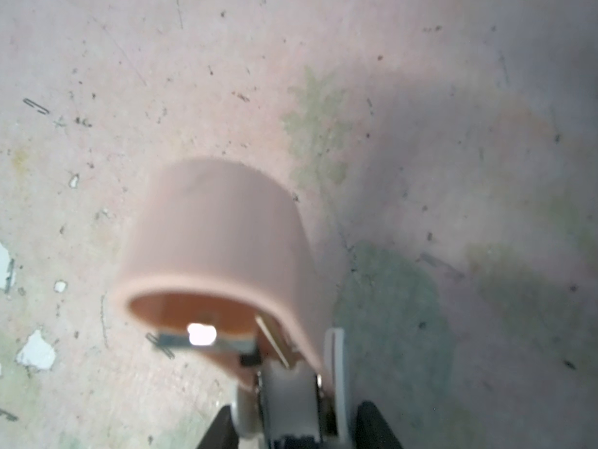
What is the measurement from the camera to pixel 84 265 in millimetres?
115

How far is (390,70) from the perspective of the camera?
0.099 meters

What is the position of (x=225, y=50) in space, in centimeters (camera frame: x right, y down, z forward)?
(-2.4, -5.3, 10.8)

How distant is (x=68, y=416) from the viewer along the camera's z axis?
0.114 m

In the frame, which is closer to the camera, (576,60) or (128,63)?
(576,60)

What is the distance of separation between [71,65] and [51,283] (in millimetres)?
74

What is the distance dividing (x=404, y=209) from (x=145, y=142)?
88mm

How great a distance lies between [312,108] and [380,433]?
3.40 inches

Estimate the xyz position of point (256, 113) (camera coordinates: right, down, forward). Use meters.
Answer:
(-0.014, -0.033, 0.106)

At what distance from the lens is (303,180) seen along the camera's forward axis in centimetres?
10.2

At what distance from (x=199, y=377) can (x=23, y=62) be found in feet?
0.417

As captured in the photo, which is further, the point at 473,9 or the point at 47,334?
the point at 47,334

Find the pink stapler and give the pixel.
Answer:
(217, 241)

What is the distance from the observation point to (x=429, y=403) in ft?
0.305

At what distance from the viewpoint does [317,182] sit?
101 mm

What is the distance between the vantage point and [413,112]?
9.7cm

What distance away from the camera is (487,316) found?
9.1 centimetres
